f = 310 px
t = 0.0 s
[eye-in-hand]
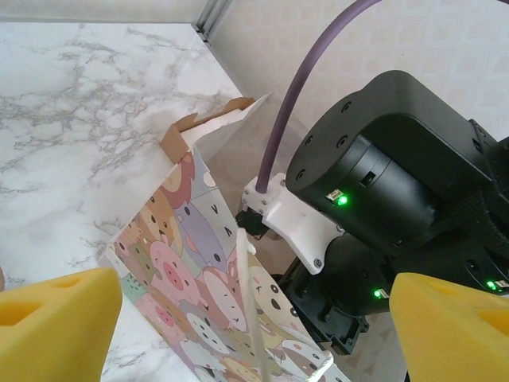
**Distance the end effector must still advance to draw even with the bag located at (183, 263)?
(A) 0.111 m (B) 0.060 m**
A

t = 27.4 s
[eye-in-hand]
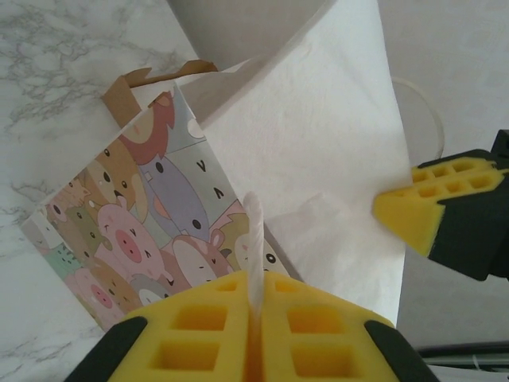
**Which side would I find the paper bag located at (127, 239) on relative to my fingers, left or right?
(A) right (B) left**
B

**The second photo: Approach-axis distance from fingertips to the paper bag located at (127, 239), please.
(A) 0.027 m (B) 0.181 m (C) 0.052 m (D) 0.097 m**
D

